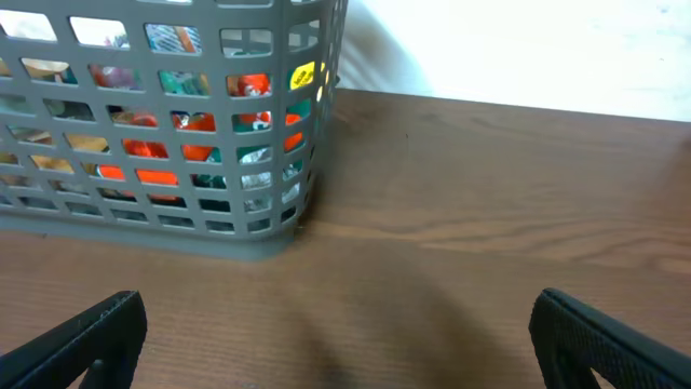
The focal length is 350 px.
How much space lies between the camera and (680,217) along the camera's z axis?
391mm

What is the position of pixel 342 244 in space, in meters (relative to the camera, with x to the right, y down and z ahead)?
(0.000, 0.048, 0.328)

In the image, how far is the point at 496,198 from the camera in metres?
0.395

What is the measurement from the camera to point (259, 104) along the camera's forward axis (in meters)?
0.189

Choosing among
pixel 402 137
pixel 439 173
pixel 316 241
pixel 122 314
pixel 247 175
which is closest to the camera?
pixel 122 314

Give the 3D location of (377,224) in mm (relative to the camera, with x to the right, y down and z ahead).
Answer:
(35, 31, 352)

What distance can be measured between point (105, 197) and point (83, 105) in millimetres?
78

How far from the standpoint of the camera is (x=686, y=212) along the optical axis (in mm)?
399

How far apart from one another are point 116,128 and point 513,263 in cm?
33.0

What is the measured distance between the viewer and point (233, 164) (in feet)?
0.714

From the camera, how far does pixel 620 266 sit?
0.326m

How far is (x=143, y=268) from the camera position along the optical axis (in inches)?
11.44

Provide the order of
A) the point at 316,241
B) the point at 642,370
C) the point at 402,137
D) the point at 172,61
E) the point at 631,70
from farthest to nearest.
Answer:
1. the point at 631,70
2. the point at 402,137
3. the point at 316,241
4. the point at 172,61
5. the point at 642,370

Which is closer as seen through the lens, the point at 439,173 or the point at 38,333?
the point at 38,333

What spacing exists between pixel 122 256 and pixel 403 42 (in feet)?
1.591

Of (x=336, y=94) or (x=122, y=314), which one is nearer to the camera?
(x=122, y=314)

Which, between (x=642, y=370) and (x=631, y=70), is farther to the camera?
(x=631, y=70)

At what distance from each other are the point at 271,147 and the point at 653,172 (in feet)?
1.705

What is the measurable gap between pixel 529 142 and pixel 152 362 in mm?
515

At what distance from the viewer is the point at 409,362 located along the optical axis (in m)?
0.245

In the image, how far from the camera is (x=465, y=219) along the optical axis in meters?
0.364

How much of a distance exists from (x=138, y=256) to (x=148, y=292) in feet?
0.133

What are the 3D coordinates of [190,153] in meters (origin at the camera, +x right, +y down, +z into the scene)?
(-0.095, -0.024, 0.219)
